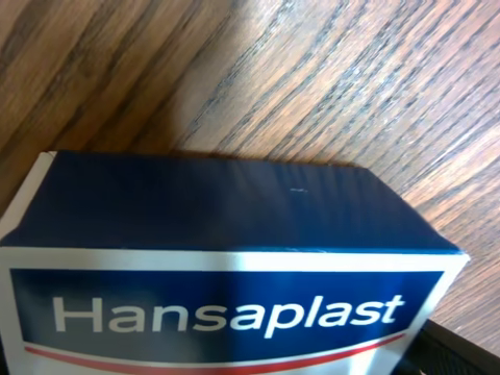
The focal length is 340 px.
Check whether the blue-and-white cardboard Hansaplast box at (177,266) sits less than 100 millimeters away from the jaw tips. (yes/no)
Yes.

